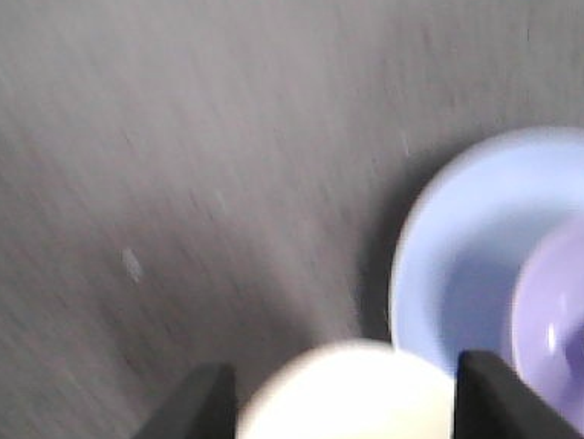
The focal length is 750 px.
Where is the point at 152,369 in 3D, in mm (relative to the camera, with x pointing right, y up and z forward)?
(-60, -65, 335)

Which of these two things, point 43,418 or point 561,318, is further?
point 561,318

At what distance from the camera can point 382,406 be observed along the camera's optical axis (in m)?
0.26

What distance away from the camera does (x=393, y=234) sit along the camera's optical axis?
1.255ft

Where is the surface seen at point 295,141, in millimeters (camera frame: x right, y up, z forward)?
(3, 42, 402)

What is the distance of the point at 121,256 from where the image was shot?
0.36 metres

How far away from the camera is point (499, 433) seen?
9.3cm

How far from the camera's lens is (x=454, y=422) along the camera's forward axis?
0.12 m

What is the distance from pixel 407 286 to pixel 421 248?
2.2 cm

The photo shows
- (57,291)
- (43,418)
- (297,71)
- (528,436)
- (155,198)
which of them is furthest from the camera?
(297,71)

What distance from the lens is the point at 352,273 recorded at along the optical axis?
0.37 m

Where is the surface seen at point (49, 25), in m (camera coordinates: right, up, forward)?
(-0.129, 0.104, 0.415)

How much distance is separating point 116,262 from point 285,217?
0.273ft

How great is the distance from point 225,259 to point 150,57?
127mm

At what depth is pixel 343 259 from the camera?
0.37 meters

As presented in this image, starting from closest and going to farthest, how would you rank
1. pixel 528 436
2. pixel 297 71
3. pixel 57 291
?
1. pixel 528 436
2. pixel 57 291
3. pixel 297 71

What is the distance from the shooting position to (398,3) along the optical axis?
1.529 feet

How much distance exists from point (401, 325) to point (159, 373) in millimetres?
108

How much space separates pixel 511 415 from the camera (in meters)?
0.09

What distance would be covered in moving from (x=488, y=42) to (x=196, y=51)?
181 mm

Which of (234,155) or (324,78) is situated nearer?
(234,155)

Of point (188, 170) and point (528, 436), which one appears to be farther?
point (188, 170)

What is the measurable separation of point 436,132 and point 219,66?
0.415 feet
